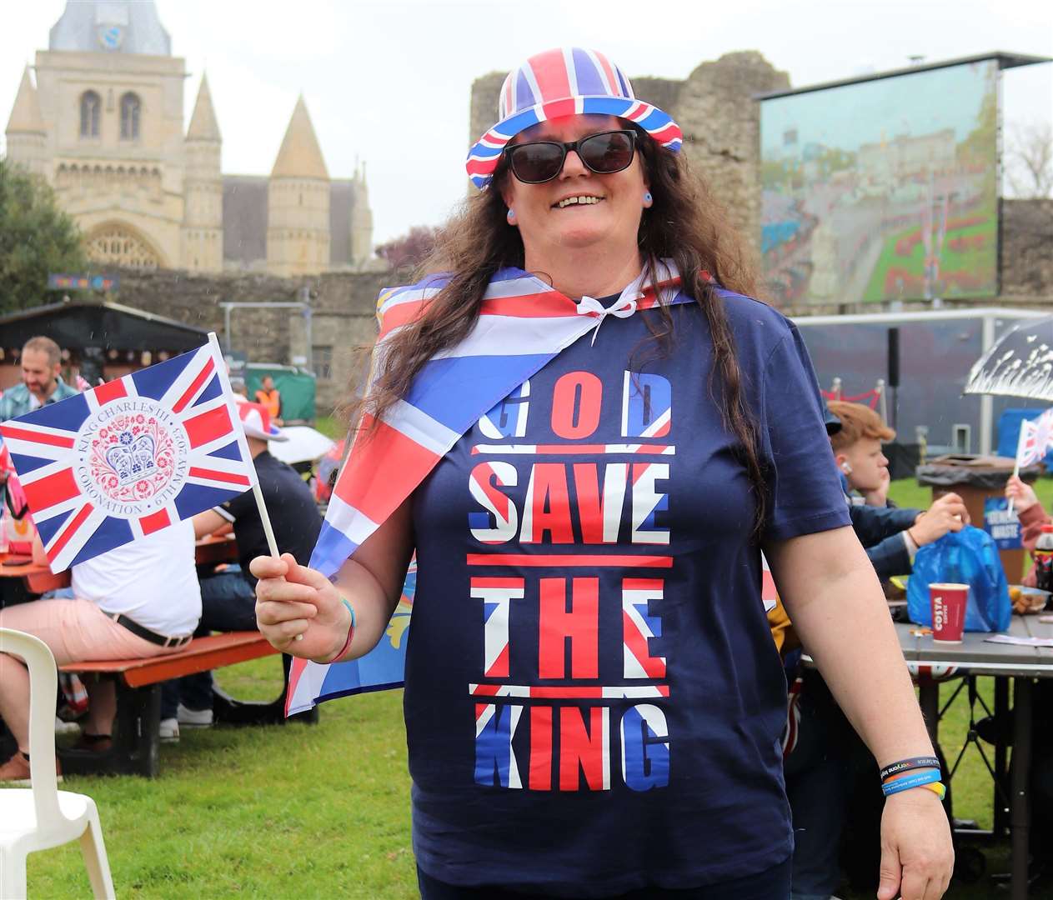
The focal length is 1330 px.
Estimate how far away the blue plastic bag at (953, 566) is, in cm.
371.5
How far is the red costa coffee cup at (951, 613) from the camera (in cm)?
352.3
